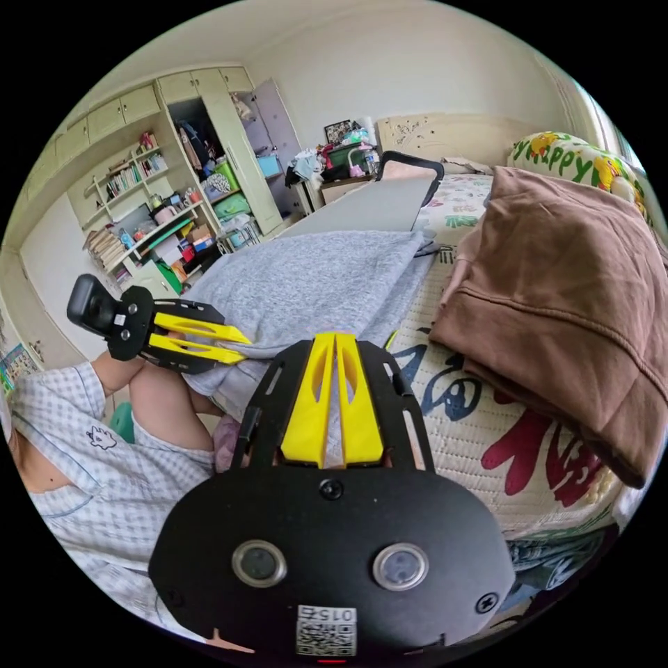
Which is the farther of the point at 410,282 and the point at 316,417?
the point at 410,282

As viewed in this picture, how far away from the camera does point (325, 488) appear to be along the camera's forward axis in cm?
4.5

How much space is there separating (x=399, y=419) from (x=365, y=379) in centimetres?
2.5

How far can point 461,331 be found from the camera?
0.153 metres

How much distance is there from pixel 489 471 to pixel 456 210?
0.627m

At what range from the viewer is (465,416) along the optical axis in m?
0.132

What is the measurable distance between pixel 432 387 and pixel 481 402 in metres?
0.046

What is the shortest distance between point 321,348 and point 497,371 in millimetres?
135

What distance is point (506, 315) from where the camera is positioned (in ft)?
0.414

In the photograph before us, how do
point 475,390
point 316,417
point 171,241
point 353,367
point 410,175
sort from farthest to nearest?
point 171,241 > point 410,175 > point 475,390 > point 353,367 > point 316,417

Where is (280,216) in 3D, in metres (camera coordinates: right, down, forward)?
(-0.744, -1.664, 2.314)

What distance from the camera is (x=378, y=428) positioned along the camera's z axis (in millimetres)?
67

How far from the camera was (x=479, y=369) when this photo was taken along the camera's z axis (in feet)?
0.450

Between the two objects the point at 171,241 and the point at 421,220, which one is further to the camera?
the point at 171,241

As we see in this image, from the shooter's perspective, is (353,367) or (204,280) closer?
(353,367)

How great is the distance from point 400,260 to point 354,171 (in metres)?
1.928

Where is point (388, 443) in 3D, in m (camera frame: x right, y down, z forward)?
(0.019, 0.036, 0.061)

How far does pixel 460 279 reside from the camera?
0.602ft

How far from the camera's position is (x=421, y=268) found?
0.880ft

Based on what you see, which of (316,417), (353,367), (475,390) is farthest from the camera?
(475,390)

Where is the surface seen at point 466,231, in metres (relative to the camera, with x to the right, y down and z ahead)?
(0.285, -0.232, 0.329)

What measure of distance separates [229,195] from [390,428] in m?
2.674

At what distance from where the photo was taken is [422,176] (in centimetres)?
107.3
